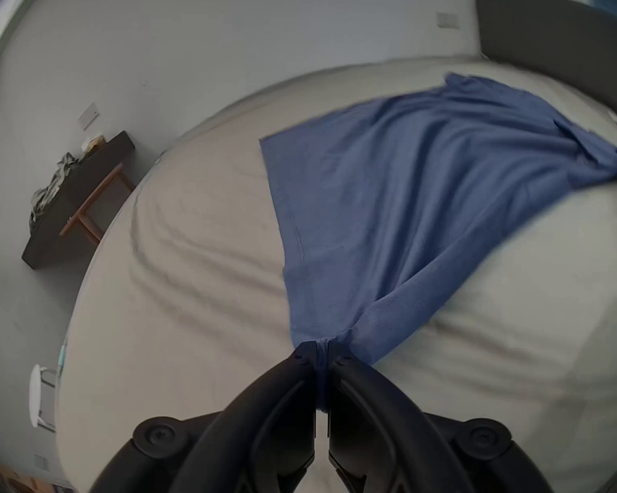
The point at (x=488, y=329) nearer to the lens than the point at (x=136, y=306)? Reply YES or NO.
YES
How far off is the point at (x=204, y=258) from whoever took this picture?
Estimated at 27.2 cm.
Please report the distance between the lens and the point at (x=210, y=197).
Somewhere near 37.7 cm.
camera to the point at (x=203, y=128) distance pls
89.9 cm or so.
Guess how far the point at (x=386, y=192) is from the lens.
Somewhere near 22.6 cm.
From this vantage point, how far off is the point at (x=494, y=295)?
Roughly 13.5 cm.
